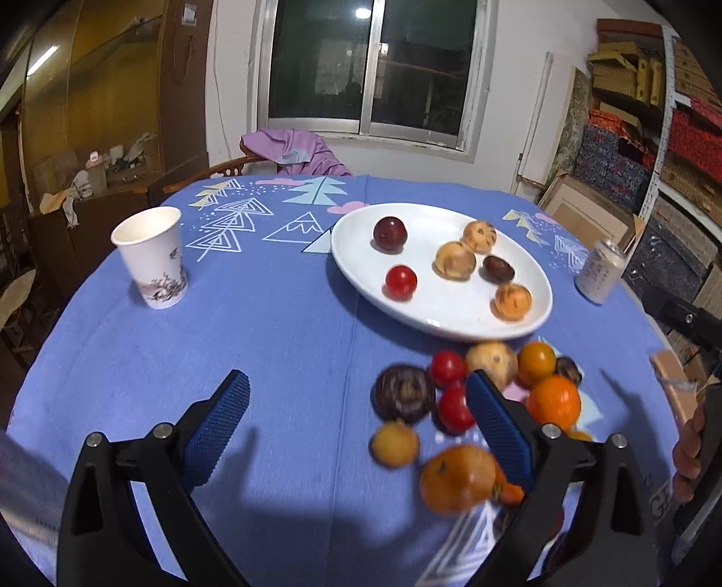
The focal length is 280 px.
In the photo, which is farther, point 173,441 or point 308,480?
point 308,480

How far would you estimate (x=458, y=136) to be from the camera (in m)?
1.28

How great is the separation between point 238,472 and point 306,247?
260 mm

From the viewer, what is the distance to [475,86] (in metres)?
1.06

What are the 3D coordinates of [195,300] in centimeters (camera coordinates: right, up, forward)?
(-16.2, -0.3, 24.5)

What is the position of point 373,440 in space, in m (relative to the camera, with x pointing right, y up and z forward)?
(0.011, -0.086, 0.152)

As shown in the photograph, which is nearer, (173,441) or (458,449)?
(173,441)

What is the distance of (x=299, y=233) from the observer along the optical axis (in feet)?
1.18

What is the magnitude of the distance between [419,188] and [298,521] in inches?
22.78

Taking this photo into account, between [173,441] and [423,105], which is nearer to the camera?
[173,441]

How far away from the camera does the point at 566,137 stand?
105.2 cm

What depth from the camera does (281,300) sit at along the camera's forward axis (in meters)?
0.26

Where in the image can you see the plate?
(361, 276)

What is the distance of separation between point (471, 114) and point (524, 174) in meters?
0.45

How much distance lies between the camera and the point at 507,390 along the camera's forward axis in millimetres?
199

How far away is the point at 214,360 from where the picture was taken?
0.20 m

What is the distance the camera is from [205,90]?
36.40 inches

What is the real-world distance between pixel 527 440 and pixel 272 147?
3.816 feet
